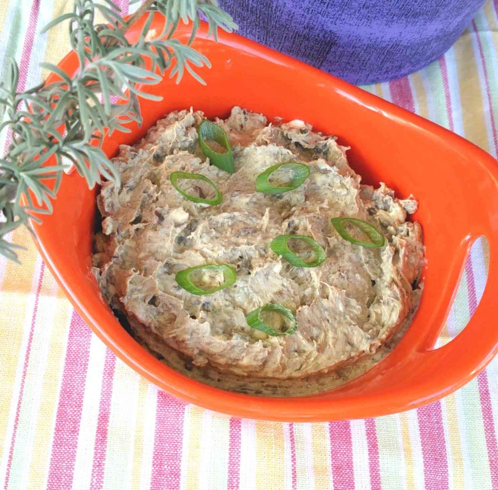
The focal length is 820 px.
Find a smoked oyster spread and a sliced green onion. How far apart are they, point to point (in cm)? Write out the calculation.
Smoked oyster spread: pixel (255, 254), depth ≈ 27.8 cm
Sliced green onion: pixel (215, 267), depth ≈ 27.0 cm
Offset across the image ≈ 1.4 cm
Depth offset = 27.8 − 27.0 = 0.8 cm
Distance = √(offset across the image² + depth offset²) = √(1.4² + 0.8²) = 1.6 cm
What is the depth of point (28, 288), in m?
0.31
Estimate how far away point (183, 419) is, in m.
0.30
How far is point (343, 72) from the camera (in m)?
0.35
